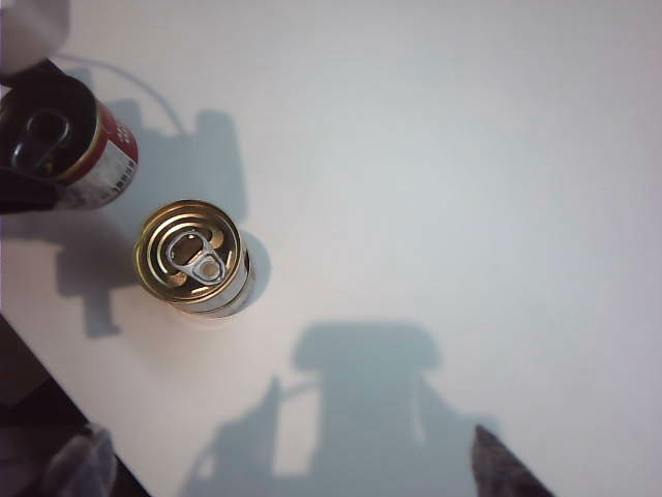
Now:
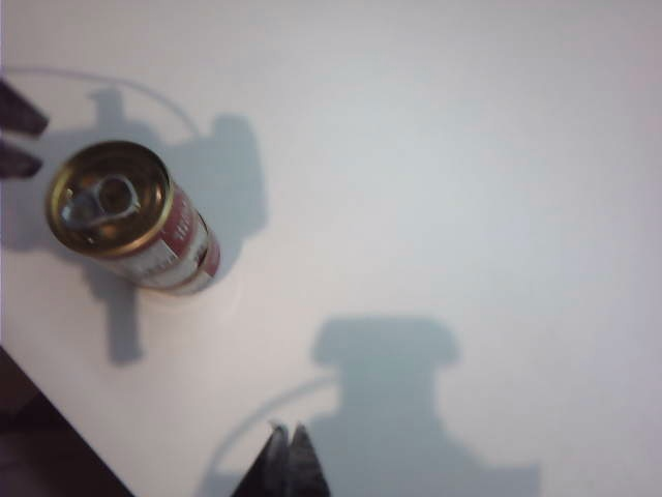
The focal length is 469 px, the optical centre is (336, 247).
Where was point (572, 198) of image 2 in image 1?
[605, 230]
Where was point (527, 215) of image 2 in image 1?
[560, 245]
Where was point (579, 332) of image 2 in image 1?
[608, 365]
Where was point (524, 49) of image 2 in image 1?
[562, 80]
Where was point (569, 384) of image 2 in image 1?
[596, 417]
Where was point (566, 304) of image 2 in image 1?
[596, 336]
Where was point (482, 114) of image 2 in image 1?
[519, 142]
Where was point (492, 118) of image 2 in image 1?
[529, 146]
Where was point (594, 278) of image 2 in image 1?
[624, 311]
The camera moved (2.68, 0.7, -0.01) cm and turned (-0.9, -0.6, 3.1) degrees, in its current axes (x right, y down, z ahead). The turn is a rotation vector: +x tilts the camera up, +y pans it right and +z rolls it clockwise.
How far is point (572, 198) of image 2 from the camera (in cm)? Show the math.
In image 1: (605, 230)
Lens distortion: small
With the camera's turn undone = (605, 230) rotated by (0.9, 0.6, -3.1) degrees = (610, 208)
Disparity in x = 610 - 572 = 38 px
Pixels from centre = 610 - 336 = 274 px
Depth = (focal length * move right - pixels from centre * move ahead) / disparity = (469 * 2.68 - 274 * (-0.01)) / 38 = (1256.92 - (-2.74)) / 38 = 1259.66 / 38 = 33.1 cm
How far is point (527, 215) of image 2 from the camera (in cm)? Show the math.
In image 1: (560, 245)
Lens distortion: small
With the camera's turn undone = (560, 245) rotated by (0.9, 0.6, -3.1) degrees = (566, 225)
Disparity in x = 566 - 527 = 39 px
Pixels from centre = 566 - 336 = 230 px
Depth = (focal length * move right - pixels from centre * move ahead) / disparity = (469 * 2.68 - 230 * (-0.01)) / 39 = (1256.92 - (-2.3)) / 39 = 1259.22 / 39 = 32.3 cm
